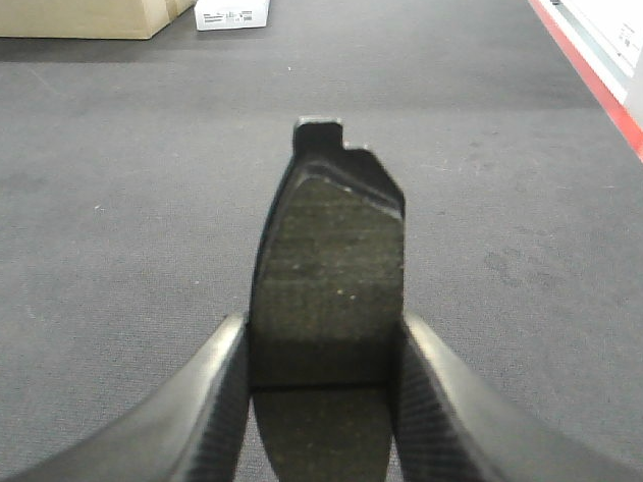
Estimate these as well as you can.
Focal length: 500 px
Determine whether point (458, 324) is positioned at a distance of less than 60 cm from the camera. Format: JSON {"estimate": true}
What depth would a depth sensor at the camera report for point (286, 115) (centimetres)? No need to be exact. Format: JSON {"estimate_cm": 71}
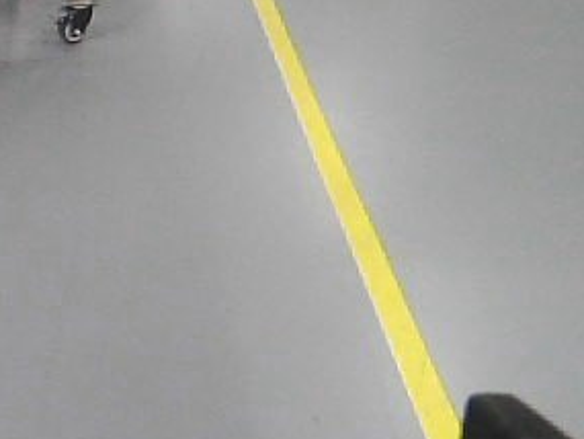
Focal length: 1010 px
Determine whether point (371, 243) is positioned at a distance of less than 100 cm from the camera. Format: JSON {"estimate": false}
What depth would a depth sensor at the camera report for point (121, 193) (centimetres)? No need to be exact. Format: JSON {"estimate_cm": 192}
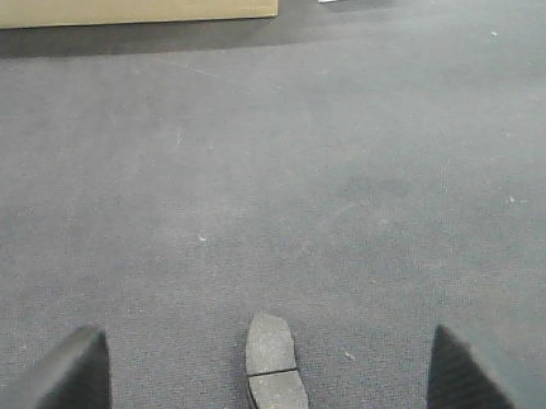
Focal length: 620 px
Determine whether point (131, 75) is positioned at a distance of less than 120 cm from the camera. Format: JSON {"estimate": true}
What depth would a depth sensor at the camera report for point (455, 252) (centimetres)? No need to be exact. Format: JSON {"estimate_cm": 50}
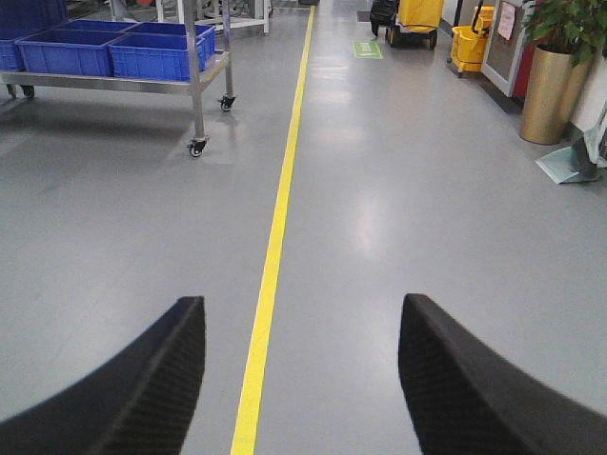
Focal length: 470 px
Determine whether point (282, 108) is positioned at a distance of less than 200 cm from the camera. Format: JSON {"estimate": false}
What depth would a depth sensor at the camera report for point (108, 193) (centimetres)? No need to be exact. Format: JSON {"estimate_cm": 222}
